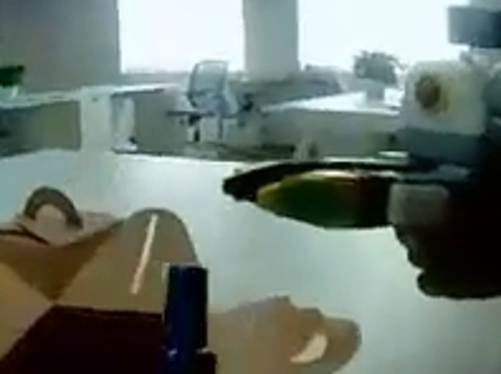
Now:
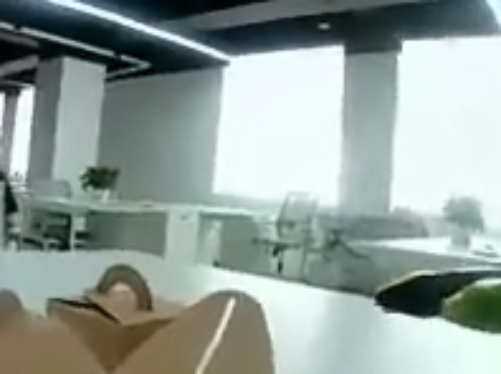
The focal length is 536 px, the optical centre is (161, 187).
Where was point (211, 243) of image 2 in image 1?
[125, 122]
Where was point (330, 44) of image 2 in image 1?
out of view
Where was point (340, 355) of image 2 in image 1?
[264, 235]
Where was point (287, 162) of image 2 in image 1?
[191, 33]
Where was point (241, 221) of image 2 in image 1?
[152, 95]
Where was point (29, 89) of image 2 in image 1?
out of view
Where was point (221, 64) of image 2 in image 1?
out of view
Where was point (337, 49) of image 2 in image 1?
out of view
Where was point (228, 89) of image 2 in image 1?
out of view
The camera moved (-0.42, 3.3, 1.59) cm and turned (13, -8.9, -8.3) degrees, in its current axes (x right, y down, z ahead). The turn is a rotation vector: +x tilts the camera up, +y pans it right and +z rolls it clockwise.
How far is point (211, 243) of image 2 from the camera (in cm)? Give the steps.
Same point in image 1: (125, 122)
Lens distortion: small
Corrected for the turn = (125, 122) rotated by (-13, 8.9, 8.3) degrees = (209, 246)
Shift in y = 246 − 243 = 3 px, too small to triangulate
Estimated depth ≈ 471.1 cm
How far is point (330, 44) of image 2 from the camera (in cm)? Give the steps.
Same point in image 1: out of view, so can't triangulate
Estimated depth ≈ 484.6 cm
